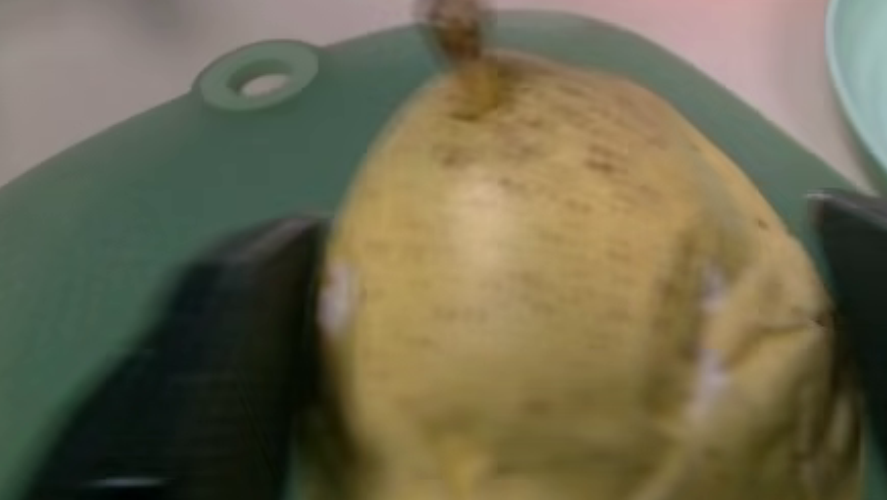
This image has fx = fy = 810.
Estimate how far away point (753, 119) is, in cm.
20.6
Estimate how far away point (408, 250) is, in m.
0.08
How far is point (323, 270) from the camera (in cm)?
8.8
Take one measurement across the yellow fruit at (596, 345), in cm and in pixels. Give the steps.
True size ≈ 5.2 cm
Endpoints: (318, 318), (834, 369)
Size in pixels = √((834 - 318)² + (369 - 318)²) = 519 px
